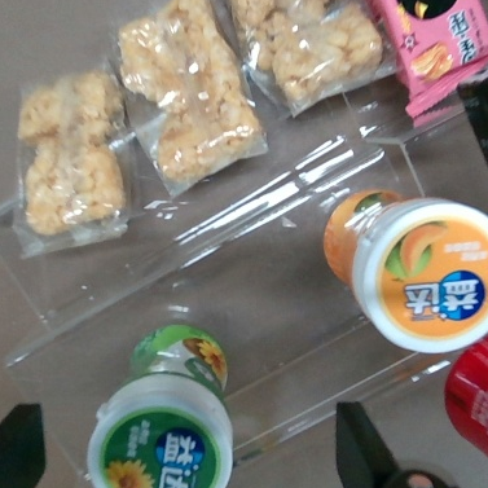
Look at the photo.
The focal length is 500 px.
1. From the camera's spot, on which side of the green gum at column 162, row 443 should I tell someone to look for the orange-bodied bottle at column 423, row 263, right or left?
right
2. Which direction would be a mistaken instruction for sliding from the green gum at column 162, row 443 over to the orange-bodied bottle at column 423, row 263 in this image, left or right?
left
